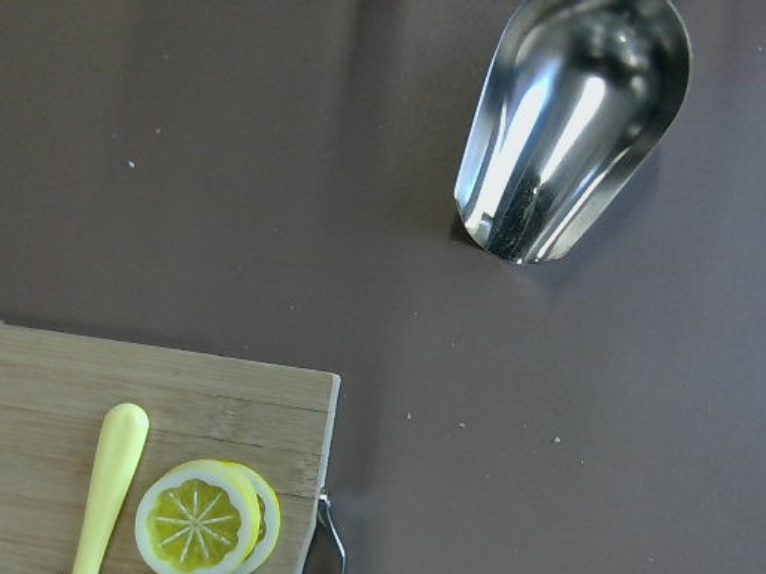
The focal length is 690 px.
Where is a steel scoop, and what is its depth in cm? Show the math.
Position in the image: (587, 78)
Edge pixels: (481, 95), (648, 151)
Apparent size = √((648 - 481)² + (151 - 95)²) = 176 px
Real size ≈ 8.9 cm
Depth = focal length × real size / apparent size = 690 × 8.9 / 176 = 34.9 cm
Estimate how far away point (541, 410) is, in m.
0.37
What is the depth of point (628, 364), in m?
0.37
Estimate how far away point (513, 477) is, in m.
0.37
